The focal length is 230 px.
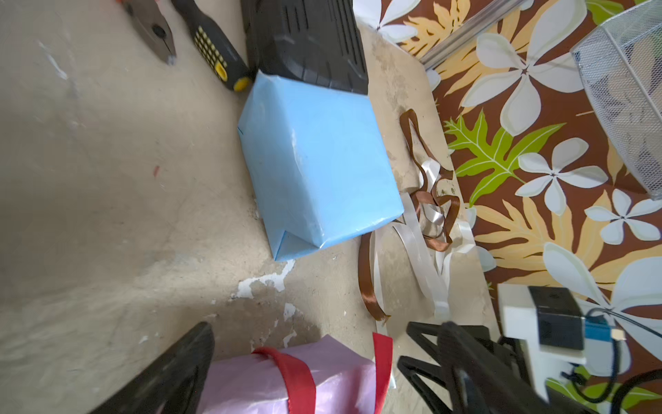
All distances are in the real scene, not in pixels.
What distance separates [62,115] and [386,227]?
0.347 m

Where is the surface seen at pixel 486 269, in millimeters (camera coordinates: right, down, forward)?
(427, 163, 629)

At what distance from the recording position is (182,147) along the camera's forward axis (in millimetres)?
199

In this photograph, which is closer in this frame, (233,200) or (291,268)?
(233,200)

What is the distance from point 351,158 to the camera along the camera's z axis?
0.708ft

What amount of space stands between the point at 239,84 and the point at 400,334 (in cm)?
35.1

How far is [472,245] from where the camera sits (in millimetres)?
495

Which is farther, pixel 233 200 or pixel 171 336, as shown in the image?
pixel 233 200

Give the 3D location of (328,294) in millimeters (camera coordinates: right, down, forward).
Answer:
(-1, 94, 262)

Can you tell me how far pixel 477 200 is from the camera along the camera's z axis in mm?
631

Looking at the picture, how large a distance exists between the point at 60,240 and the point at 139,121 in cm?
9.3

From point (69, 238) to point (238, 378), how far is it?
134 mm

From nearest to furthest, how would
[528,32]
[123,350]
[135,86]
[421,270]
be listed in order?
[123,350] → [135,86] → [421,270] → [528,32]

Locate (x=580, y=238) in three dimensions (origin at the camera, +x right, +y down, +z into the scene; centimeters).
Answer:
(53.4, 6.6, 49.2)

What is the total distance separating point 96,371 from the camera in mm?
140

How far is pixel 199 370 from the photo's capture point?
0.086m

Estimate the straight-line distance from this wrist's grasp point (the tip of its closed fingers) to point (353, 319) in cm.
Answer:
19.9

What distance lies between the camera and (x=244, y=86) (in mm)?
233

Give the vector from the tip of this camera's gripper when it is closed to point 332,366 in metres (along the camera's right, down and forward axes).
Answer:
(0.002, 0.055, 0.066)

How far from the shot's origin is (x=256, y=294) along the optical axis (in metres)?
0.211

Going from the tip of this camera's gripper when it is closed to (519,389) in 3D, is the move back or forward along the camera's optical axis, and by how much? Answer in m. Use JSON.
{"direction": "back", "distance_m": 0.033}

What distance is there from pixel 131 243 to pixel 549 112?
2.464ft

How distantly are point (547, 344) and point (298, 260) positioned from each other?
0.689ft

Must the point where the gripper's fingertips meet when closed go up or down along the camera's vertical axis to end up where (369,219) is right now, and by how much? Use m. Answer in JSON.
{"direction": "up", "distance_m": 0.038}

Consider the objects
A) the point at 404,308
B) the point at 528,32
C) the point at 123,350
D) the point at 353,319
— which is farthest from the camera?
the point at 528,32

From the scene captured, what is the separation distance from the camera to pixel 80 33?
172 mm

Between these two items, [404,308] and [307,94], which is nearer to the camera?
[307,94]
